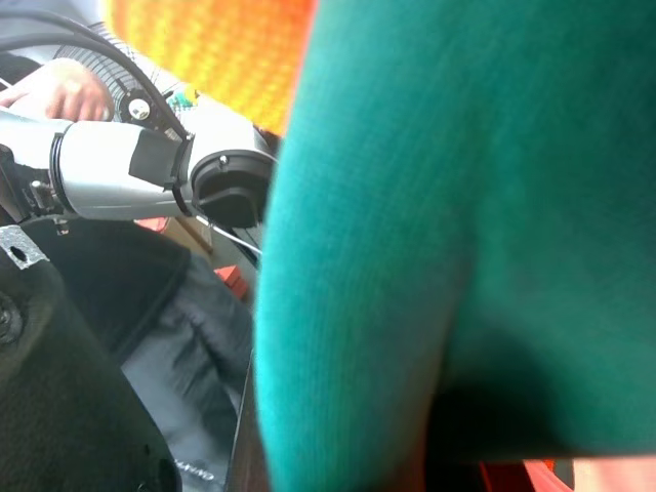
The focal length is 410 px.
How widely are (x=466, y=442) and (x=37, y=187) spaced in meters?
0.320

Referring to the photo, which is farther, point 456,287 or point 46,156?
point 46,156

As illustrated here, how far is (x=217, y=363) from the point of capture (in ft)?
2.372

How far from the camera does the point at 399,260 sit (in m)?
0.051

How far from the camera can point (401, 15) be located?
0.144 feet

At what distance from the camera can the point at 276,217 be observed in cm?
5.2

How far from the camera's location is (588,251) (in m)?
0.051

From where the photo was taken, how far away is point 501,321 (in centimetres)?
5.8

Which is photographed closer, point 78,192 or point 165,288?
point 78,192

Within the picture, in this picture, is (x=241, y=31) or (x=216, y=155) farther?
(x=216, y=155)

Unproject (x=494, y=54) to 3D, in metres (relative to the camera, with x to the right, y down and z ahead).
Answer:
(0.019, -0.021, 0.044)

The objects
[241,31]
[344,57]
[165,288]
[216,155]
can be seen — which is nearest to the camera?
[344,57]

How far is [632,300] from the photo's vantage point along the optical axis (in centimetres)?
5.2

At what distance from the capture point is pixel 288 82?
67mm

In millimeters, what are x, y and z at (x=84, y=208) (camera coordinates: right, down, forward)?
(-178, -28, 299)

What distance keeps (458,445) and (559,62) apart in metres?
0.056

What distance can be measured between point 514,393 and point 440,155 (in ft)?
0.129

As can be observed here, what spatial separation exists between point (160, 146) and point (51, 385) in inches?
6.90

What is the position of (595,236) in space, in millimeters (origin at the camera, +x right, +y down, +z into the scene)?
(34, -1, 50)

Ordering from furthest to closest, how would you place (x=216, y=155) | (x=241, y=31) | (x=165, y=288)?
(x=165, y=288)
(x=216, y=155)
(x=241, y=31)

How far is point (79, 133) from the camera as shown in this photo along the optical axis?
291 mm

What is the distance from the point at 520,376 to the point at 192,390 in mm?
685

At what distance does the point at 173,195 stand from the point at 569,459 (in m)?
0.281
